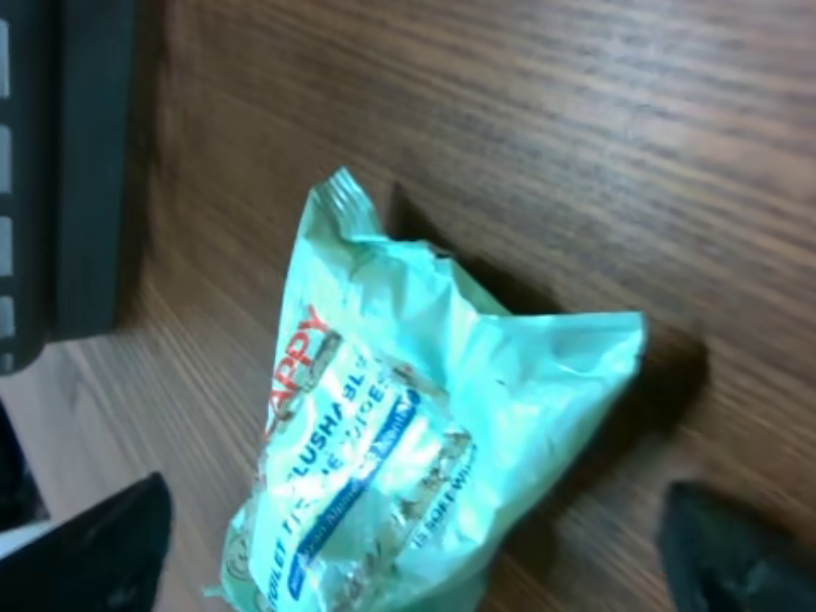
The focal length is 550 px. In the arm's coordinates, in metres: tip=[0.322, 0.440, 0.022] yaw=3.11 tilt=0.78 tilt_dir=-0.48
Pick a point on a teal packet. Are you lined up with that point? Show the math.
Teal packet: pixel (442, 396)
Where the gripper would land if lowered straight down: (432, 497)
Error right in the picture ≈ -0.003 m
Error up in the picture ≈ 0.017 m
Picture right, in the arm's axes = (cos(yaw), sin(yaw)) = (cos(3.11), sin(3.11)) = (-1.000, 0.032)
Picture up, in the arm's axes = (-sin(yaw), cos(yaw)) = (-0.032, -1.000)
Move = error right * picture right + error up * picture up = -0.003 * (-1.000, 0.032) + 0.017 * (-0.032, -1.000) = (0.002, -0.017) m
Goal = tip + move = (0.322, 0.440) + (0.002, -0.017) = (0.324, 0.423) m
Length of the move = sqrt(0.002^2 + (-0.017)^2) = 0.017 m
Lined up (within 0.02 m)? 0.017 < 0.02, so yes
